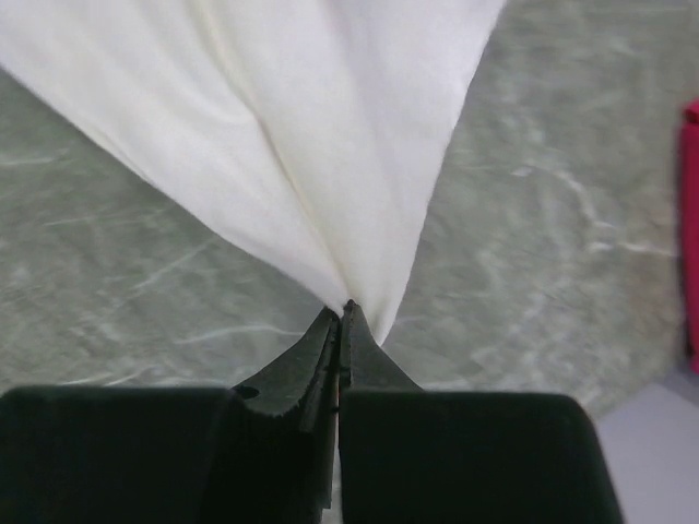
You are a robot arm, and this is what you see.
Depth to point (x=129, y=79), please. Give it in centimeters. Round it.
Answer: 16
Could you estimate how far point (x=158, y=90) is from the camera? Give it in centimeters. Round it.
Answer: 16
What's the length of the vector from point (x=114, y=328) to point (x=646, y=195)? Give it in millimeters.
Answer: 323
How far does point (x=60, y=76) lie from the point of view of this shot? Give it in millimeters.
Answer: 149
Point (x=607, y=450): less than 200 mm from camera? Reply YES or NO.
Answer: NO
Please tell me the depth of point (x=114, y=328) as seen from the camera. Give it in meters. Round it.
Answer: 0.19
